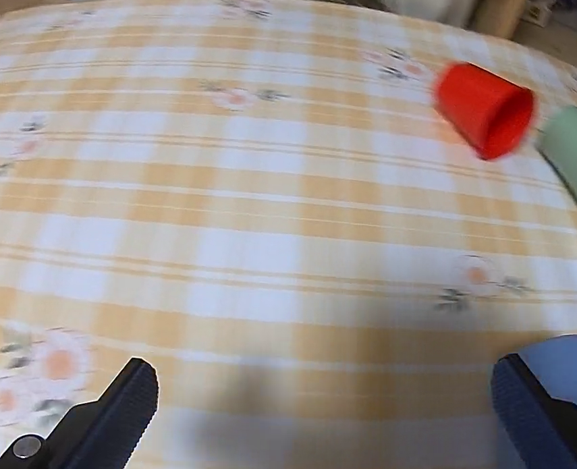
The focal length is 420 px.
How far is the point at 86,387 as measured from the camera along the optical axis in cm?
17.7

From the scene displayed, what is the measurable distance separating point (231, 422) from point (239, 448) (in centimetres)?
1.3

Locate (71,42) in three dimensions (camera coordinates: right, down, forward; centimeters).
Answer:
(-23.5, -20.3, 36.6)

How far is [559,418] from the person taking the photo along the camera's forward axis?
0.070 m

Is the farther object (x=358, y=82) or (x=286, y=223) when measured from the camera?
(x=358, y=82)

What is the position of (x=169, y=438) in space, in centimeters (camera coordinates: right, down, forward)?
(-5.6, 9.2, 16.8)

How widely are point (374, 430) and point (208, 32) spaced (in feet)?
1.251

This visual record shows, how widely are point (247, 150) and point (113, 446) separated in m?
0.224

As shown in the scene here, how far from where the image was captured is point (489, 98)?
26.3 cm

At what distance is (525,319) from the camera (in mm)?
216

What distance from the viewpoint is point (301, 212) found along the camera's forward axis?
251mm

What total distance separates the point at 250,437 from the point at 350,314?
3.24 inches

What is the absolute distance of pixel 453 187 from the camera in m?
0.275

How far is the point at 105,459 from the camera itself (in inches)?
3.02

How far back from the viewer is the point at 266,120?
30.0 cm

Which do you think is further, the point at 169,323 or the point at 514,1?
the point at 514,1

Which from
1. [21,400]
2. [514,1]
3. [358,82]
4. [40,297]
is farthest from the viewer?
[514,1]

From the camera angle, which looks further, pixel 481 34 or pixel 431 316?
pixel 481 34

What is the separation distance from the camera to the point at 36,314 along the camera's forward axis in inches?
7.69

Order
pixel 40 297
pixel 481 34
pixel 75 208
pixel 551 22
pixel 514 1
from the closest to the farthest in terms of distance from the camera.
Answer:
pixel 40 297, pixel 75 208, pixel 514 1, pixel 481 34, pixel 551 22

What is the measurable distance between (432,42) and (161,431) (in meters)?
0.451

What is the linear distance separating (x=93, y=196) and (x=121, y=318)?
3.54 inches

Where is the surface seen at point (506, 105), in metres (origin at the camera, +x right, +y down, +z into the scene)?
(0.173, -0.105, 0.290)
